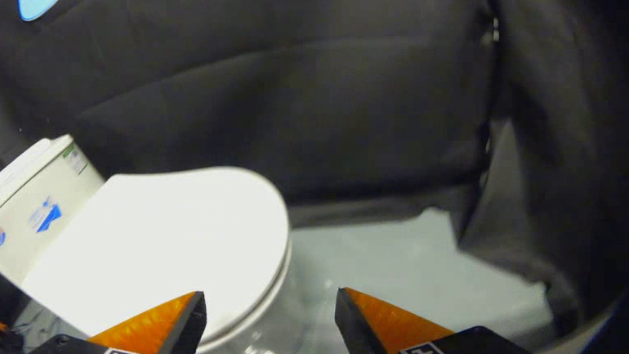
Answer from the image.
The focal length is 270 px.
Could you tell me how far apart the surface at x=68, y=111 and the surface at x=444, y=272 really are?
roughly 1.190m
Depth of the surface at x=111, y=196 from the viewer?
roughly 0.403m
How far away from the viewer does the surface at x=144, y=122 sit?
roughly 0.605m
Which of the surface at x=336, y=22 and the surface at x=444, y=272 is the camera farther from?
the surface at x=444, y=272
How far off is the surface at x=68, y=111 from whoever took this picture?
roughly 0.556m
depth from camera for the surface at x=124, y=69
roughly 0.507m
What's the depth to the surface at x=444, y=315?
roughly 0.451m
